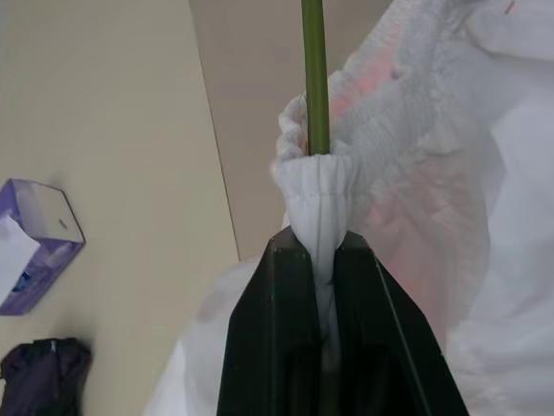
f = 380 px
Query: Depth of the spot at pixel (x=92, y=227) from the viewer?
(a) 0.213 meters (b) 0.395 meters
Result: (b)
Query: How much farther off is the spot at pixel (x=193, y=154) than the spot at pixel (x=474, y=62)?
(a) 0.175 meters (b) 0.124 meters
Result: (b)
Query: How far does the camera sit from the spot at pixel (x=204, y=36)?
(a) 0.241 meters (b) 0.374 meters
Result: (b)
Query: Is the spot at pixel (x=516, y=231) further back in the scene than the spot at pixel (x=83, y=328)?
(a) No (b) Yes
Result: (a)
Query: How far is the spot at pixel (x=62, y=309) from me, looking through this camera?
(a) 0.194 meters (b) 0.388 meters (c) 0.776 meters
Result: (b)
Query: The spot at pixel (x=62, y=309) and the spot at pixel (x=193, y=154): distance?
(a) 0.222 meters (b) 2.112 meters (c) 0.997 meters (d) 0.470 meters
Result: (a)
